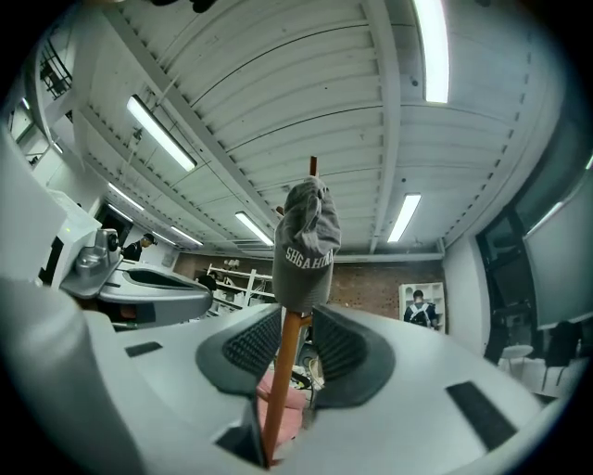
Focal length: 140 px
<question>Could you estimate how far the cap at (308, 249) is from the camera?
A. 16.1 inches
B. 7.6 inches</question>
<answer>B. 7.6 inches</answer>
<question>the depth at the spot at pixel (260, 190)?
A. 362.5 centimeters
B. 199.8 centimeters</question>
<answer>B. 199.8 centimeters</answer>
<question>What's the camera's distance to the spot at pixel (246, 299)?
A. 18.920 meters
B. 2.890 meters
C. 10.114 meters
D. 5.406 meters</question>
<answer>B. 2.890 meters</answer>
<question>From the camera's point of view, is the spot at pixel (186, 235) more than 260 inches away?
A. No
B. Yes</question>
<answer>A. No</answer>
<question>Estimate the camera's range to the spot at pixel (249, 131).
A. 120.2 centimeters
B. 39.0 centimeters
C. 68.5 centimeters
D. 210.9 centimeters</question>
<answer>A. 120.2 centimeters</answer>
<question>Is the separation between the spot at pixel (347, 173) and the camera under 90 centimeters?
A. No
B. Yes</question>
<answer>A. No</answer>
